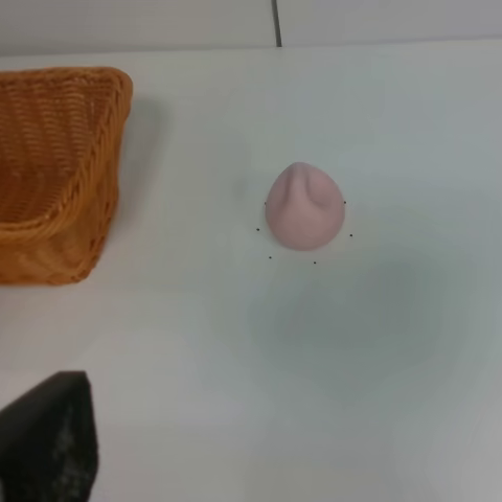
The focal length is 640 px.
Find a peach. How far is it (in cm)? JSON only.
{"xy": [303, 206], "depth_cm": 47.6}
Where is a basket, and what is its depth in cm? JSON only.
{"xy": [45, 173], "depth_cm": 56.9}
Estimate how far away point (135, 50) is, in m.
0.710
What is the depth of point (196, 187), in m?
0.547
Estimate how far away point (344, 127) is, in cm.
59.5
